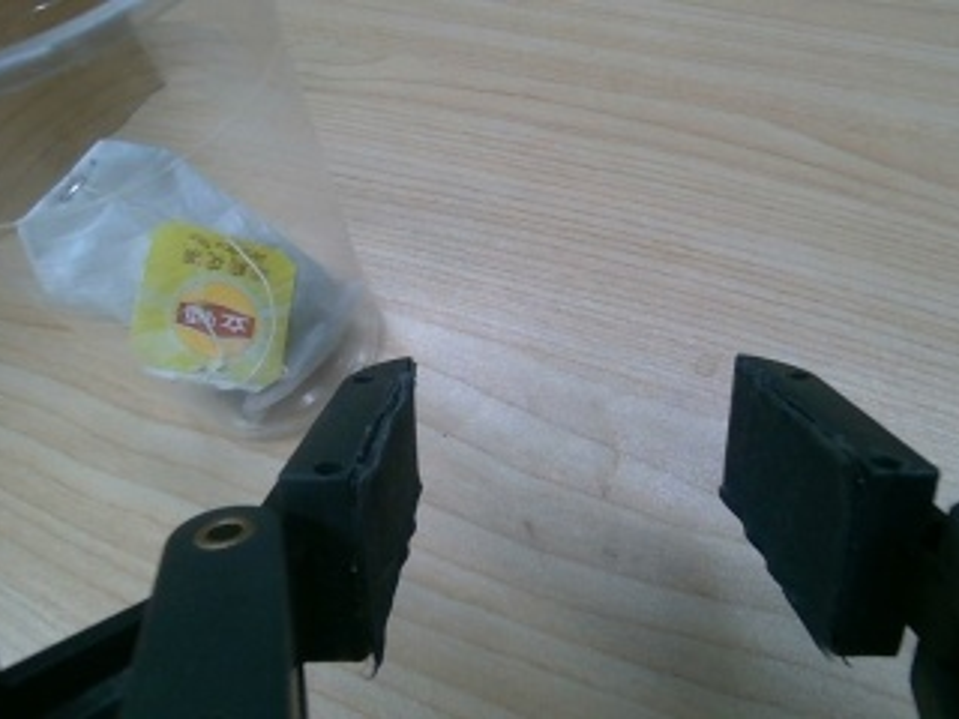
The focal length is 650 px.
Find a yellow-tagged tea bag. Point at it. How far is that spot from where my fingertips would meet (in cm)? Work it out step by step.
Where the fingertips would meet: pixel (569, 397), depth ≈ 11.2 cm
Yellow-tagged tea bag: pixel (217, 289), depth ≈ 13.2 cm
Forward = object depth − fingertip depth = 13.2 − 11.2 = 2.0 cm
Right of the fingertips ≈ -7.0 cm
Down from the fingertips ≈ -2.1 cm
Total distance = √(forward² + right² + down²) = √(2.0² + (-7.0)² + (-2.1)²) = 7.6 cm
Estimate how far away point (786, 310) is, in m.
0.151
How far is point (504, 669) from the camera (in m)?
0.117
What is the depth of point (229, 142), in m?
0.208
